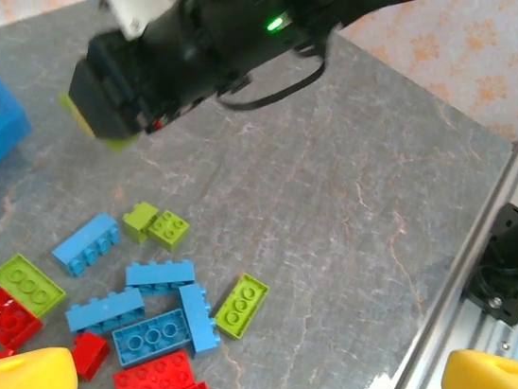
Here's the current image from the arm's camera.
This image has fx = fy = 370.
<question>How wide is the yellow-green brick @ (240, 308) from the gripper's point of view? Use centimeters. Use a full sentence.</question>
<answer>A gripper closing on the yellow-green brick @ (240, 308) needs an opening of about 3.3 centimetres.</answer>
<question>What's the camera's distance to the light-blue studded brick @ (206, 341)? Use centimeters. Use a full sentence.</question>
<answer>As far as I can tell, the light-blue studded brick @ (206, 341) is 33.1 centimetres from the camera.</answer>
